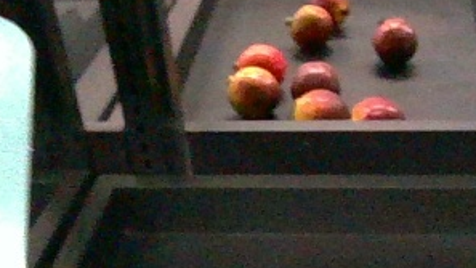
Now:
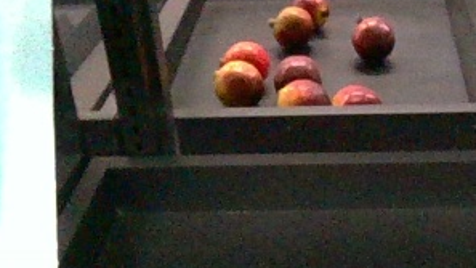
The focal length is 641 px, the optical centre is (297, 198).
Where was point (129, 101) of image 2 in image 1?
[135, 117]
